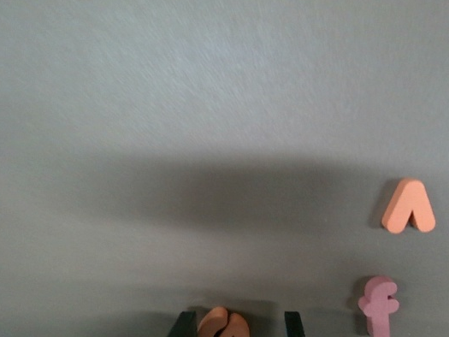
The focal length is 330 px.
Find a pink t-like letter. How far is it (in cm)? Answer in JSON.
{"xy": [378, 307], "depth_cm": 15.7}
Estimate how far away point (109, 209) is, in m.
0.146
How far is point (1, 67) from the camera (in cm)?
13.1
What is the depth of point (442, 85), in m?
0.143
